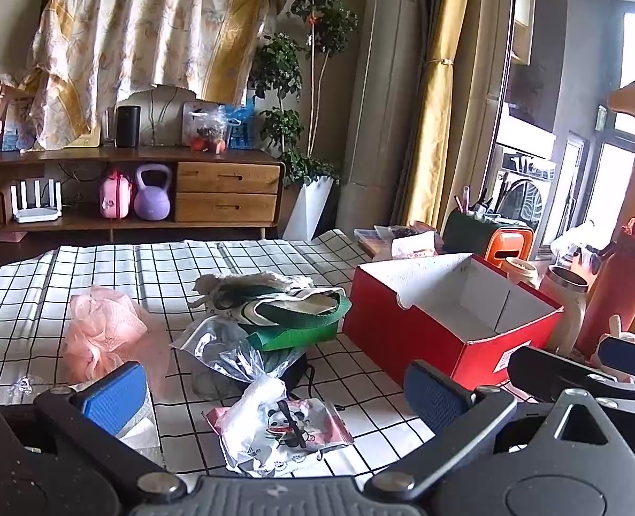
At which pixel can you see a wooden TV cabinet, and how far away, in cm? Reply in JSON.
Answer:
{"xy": [67, 191], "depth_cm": 167.3}

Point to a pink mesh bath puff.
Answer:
(104, 330)

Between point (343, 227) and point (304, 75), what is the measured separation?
0.828 m

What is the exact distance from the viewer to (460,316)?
66.0 centimetres

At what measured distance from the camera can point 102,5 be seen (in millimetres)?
1355

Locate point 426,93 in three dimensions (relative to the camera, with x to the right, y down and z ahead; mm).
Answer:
(522, -764, 1724)

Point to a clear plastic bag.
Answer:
[227, 351]

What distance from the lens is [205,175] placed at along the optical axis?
67.25 inches

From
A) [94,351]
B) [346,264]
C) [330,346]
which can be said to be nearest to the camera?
[94,351]

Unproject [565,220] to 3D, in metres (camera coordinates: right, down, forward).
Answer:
(1.871, -0.289, 2.580)

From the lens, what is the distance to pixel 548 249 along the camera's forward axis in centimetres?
258.6

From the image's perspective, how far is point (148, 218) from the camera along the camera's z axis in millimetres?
1688

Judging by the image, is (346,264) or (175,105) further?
(175,105)

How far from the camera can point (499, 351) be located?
434mm

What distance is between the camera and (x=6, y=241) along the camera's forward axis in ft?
5.008

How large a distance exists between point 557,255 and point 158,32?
112.06 inches

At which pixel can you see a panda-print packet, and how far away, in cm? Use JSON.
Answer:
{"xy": [286, 434], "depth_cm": 34.6}

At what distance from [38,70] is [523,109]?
261.6cm

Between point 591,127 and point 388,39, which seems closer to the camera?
point 388,39

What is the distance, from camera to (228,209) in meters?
1.816

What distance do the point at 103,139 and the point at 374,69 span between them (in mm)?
1374
